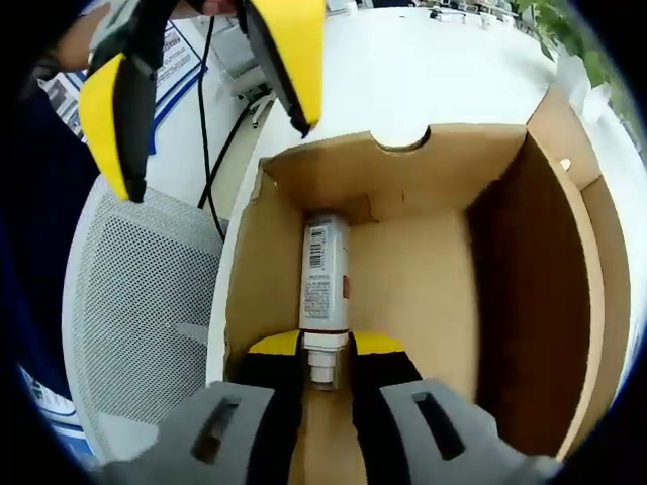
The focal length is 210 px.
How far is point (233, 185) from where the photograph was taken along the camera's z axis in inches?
57.37

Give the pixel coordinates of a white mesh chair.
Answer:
(131, 303)

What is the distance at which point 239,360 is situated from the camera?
0.079 meters

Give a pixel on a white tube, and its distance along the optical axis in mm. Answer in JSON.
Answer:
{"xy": [326, 278], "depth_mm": 131}

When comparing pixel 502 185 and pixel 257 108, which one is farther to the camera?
pixel 257 108

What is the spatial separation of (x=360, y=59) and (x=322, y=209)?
38.4 cm

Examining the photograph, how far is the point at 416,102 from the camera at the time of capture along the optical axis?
21.3 cm

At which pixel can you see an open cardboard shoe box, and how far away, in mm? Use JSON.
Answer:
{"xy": [425, 172], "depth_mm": 107}

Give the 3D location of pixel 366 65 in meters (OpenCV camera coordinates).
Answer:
(0.077, -0.319, 0.289)

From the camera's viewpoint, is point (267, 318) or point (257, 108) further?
point (257, 108)

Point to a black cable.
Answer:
(203, 131)

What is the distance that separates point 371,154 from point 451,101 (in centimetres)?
21.9

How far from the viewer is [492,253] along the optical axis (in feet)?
0.398

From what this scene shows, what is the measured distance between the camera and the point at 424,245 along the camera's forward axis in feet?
0.488

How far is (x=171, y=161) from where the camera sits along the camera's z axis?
1156mm

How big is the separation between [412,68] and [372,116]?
171mm

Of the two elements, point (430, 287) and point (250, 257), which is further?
point (430, 287)

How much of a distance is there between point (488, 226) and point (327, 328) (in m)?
0.138

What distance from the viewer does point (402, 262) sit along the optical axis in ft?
0.489

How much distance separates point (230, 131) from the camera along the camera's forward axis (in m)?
1.738

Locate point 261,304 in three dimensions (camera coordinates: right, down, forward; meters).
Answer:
(-0.032, 0.034, 0.102)
